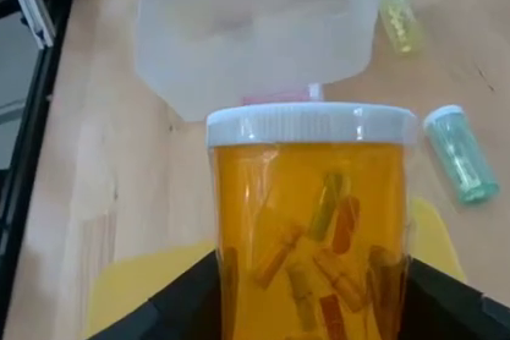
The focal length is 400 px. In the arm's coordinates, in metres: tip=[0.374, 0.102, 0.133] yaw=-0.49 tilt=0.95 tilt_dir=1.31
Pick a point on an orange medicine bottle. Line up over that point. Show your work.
Orange medicine bottle: at (308, 235)
Where the gripper would land: (311, 268)
Error right in the picture: about 0.007 m
Error up in the picture: about -0.007 m (as if seen from straight overhead; perspective puts the point's pixel above the landing spot)
Picture right, in the arm's axes = (cos(yaw), sin(yaw)) = (cos(-0.49), sin(-0.49)) = (0.882, -0.471)
Picture up, in the arm's axes = (-sin(yaw), cos(yaw)) = (0.471, 0.882)
Move = error right * picture right + error up * picture up = 0.007 * (0.882, -0.471) + (-0.007) * (0.471, 0.882) = (0.003, -0.009) m
New position = tip + move = (0.374, 0.102) + (0.003, -0.009) = (0.377, 0.093) m
Distance to move = sqrt(0.003^2 + (-0.009)^2) = 0.009 m
Lined up to begin with (within 0.02 m)? 0.009 < 0.02, so yes
